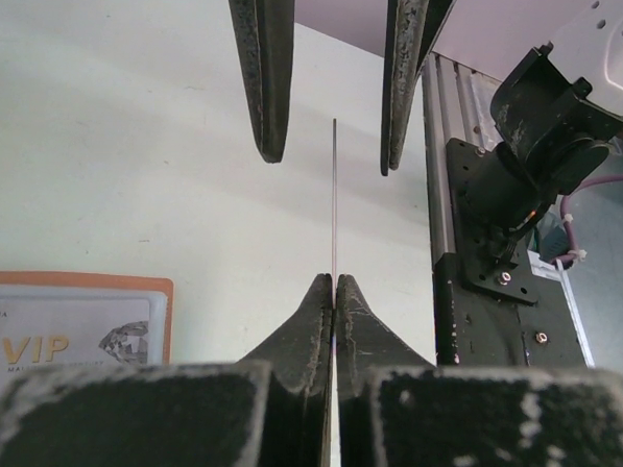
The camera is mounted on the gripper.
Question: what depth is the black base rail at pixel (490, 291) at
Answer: About 352 mm

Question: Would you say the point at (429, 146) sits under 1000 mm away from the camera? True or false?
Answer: True

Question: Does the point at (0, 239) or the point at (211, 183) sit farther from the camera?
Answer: The point at (211, 183)

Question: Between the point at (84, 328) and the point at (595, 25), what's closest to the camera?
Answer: The point at (84, 328)

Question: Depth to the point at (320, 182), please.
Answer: About 383 mm

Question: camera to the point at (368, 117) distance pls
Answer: About 472 mm

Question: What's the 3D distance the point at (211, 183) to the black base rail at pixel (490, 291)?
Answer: About 235 mm

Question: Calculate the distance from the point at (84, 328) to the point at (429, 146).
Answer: About 385 mm

